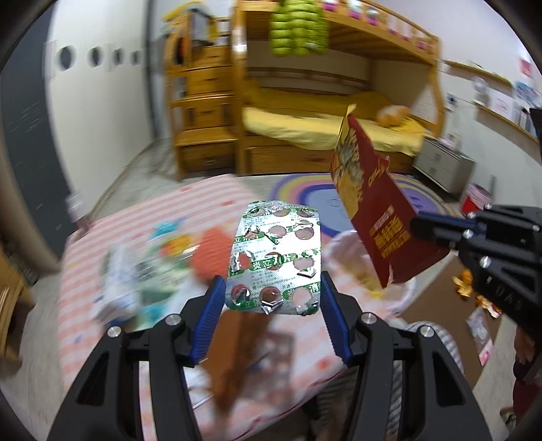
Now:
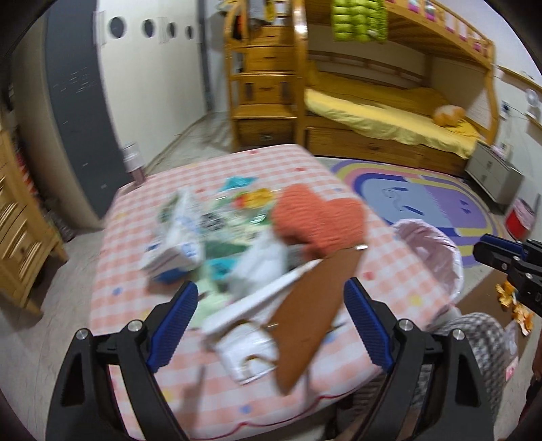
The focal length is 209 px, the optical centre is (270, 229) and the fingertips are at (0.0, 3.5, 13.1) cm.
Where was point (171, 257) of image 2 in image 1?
[112, 310]
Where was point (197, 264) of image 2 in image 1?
[134, 313]
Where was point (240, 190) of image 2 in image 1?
[169, 236]
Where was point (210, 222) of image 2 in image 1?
[143, 271]
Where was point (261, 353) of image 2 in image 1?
[198, 384]
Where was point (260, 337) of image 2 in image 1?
[194, 371]
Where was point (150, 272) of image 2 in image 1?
[101, 321]
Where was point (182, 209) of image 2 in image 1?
[117, 263]
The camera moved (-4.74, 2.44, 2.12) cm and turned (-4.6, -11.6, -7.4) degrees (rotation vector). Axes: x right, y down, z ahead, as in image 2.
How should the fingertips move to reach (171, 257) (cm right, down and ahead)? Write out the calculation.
Same point in image 1: (112, 310)
Lens distortion: too large to triangulate
Depth by eye ≈ 18.6 cm
Right of the camera ≈ -9.6 cm
Down from the camera ≈ 2.8 cm
Offset = (right, down, depth) - fingertips = (-9.6, 2.8, 18.6) - (0.0, 3.5, 13.1) = (-9.6, -0.7, 5.5) cm
Between the fingers? no
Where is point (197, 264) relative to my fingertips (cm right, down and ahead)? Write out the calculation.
Same point in image 1: (134, 313)
Lens distortion: too large to triangulate
Depth by eye ≈ 20.2 cm
Right of the camera ≈ -7.4 cm
Down from the camera ≈ 3.6 cm
Offset = (right, down, depth) - fingertips = (-7.4, 3.6, 20.2) - (0.0, 3.5, 13.1) = (-7.4, 0.1, 7.1) cm
Between the fingers? no
